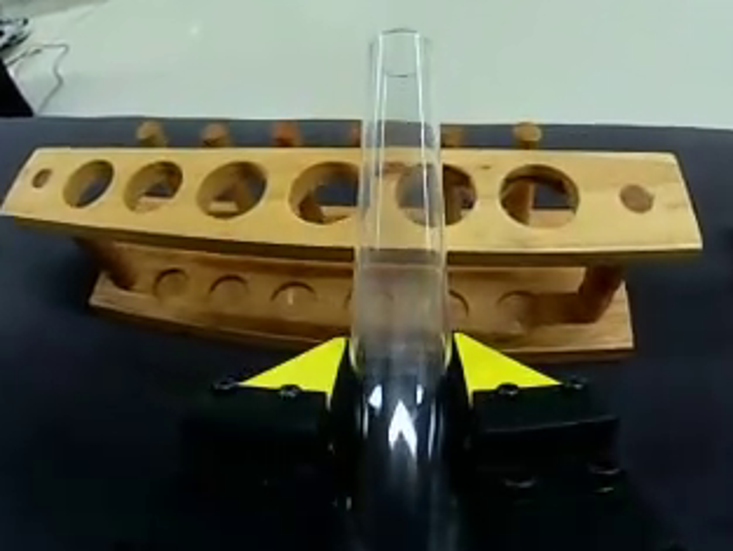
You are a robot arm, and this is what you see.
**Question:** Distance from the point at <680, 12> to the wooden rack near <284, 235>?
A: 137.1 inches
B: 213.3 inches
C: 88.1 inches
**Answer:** C

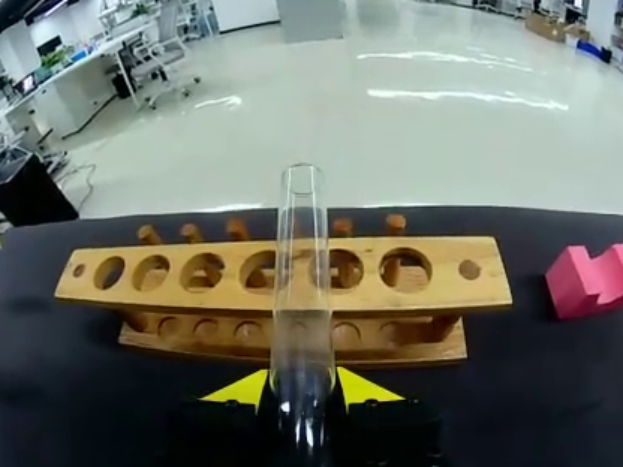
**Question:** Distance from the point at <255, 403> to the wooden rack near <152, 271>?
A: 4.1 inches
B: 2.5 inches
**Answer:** A

